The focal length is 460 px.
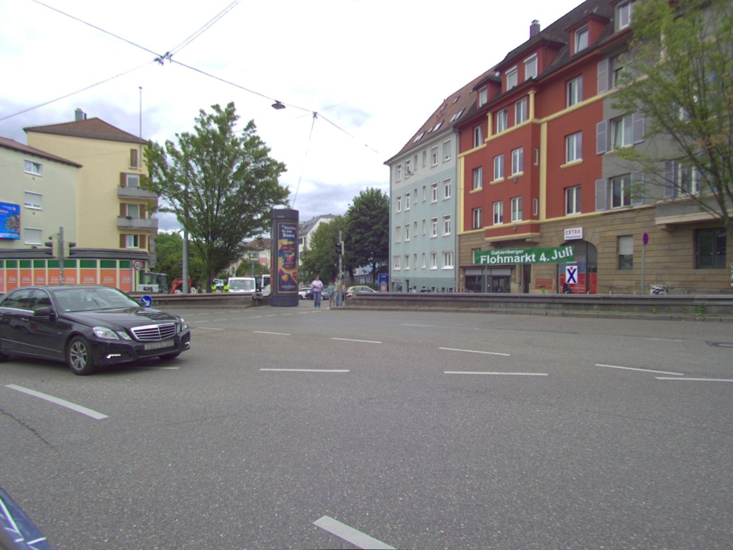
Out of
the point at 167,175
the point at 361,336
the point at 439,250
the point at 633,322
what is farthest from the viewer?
the point at 439,250

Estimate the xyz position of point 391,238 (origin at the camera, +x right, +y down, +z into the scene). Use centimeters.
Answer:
(278, -402, 5222)

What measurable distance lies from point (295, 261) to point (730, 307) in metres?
17.3

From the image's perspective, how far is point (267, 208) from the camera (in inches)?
1049

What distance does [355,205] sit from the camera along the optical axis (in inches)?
2317

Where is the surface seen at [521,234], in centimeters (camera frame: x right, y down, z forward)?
(1057, -268, 3134)

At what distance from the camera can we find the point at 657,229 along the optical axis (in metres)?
23.3

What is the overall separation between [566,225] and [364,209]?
30545 millimetres

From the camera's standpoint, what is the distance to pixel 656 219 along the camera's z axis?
73.5 ft

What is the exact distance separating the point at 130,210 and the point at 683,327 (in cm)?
4589

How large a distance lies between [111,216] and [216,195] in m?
25.3

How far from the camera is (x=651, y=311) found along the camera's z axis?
571 inches

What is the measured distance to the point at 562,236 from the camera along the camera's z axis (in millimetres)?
29038

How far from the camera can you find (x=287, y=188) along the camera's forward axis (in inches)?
1076

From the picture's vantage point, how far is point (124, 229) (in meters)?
43.4

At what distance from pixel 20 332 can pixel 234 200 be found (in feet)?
55.8

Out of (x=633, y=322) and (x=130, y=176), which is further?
(x=130, y=176)

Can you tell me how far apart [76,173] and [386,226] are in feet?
107

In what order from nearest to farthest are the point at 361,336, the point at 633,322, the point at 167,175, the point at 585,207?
the point at 361,336, the point at 633,322, the point at 167,175, the point at 585,207

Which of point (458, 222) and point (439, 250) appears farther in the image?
point (439, 250)

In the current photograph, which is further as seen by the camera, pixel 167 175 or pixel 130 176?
pixel 130 176

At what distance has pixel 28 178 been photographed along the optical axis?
37.6 meters

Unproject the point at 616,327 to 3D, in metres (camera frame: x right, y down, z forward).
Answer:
(6.67, 1.37, 12.25)
